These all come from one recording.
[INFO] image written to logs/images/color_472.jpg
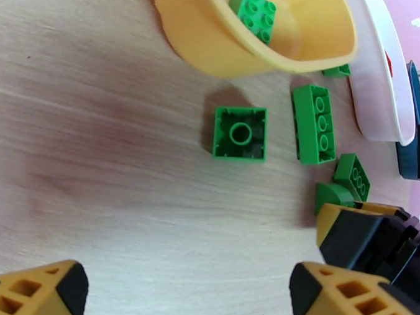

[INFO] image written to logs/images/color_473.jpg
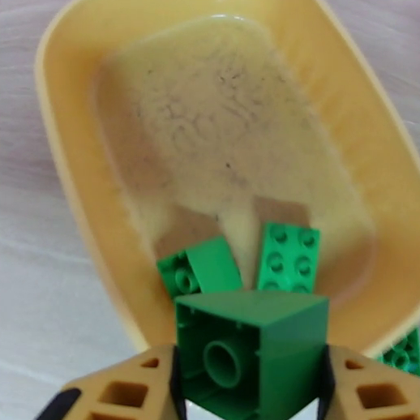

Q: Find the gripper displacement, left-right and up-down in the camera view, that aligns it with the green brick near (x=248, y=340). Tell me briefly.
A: Adjust 3 mm to the left and 18 mm up.
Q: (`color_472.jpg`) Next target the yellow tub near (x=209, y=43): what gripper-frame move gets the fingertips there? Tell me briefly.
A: Approximately 9 mm to the right, 76 mm up and 73 mm forward.
